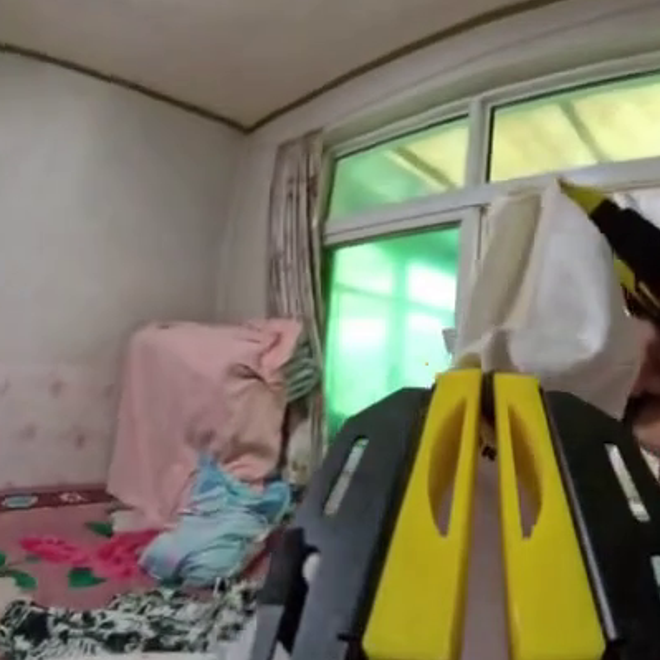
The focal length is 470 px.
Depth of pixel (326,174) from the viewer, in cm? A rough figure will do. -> 230
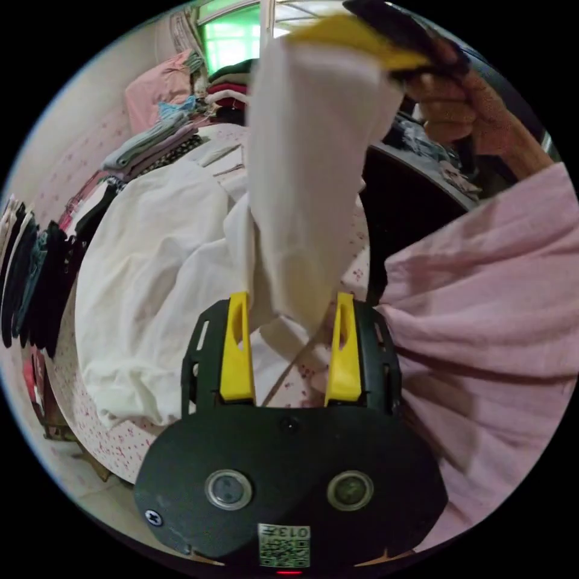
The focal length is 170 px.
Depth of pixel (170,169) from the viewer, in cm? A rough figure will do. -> 37
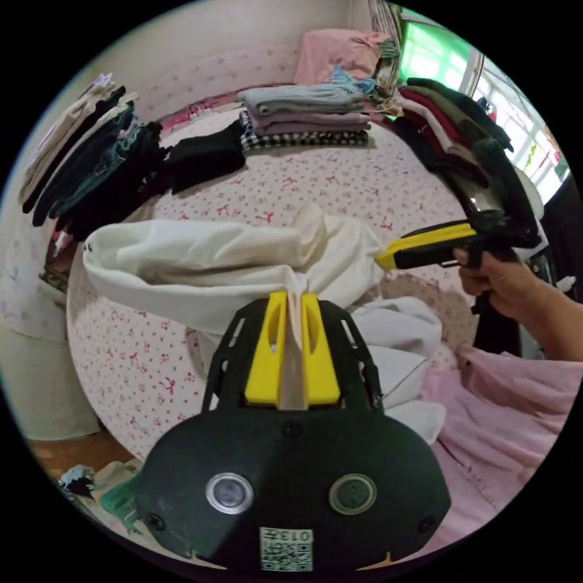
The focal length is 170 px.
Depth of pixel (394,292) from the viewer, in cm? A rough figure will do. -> 24
